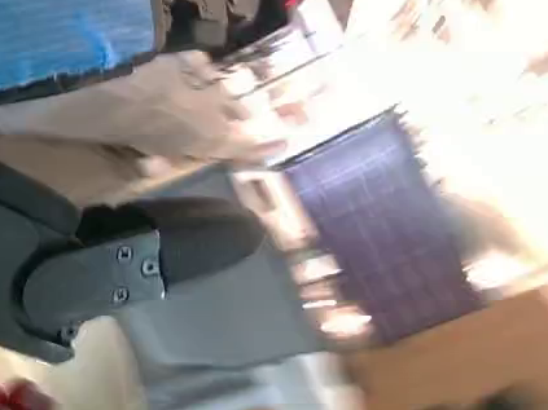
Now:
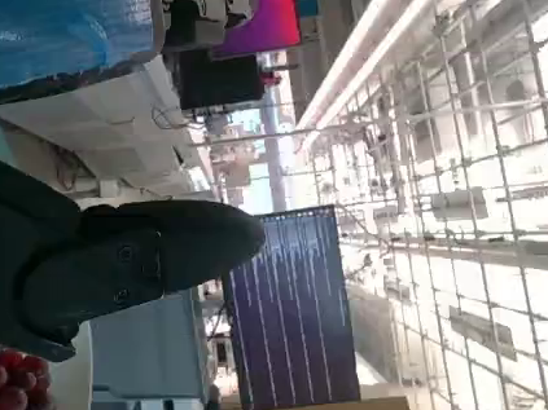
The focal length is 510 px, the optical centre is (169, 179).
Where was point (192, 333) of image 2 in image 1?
[285, 286]
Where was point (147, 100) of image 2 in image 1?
[176, 68]
